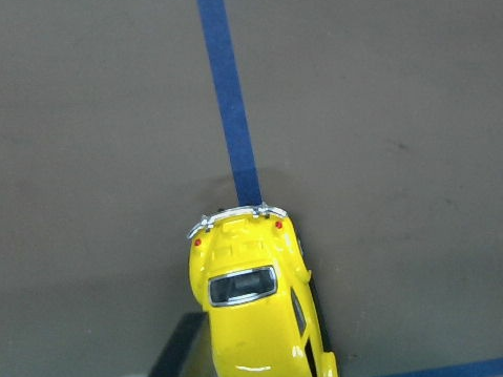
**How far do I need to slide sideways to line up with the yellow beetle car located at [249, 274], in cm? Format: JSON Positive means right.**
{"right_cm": -3.8}

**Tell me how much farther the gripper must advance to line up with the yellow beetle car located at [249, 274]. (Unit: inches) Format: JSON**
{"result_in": 0.9}

